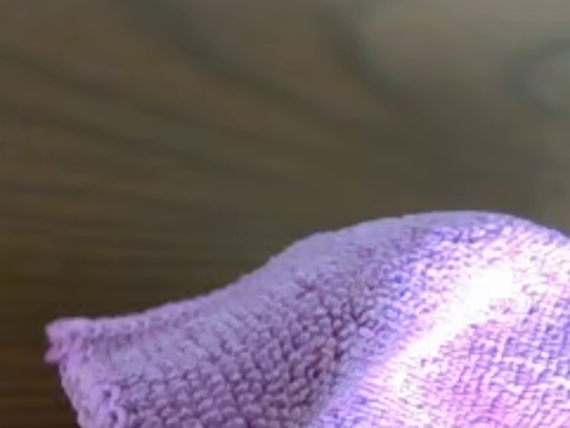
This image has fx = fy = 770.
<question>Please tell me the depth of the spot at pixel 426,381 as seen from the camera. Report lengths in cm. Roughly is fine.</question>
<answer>14</answer>
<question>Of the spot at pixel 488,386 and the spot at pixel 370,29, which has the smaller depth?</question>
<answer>spot at pixel 488,386</answer>
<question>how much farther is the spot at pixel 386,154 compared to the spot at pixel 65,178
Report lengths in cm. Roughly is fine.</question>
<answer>8</answer>
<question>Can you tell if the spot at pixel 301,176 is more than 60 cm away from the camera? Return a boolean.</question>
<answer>false</answer>
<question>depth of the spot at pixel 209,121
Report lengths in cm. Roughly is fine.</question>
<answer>25</answer>
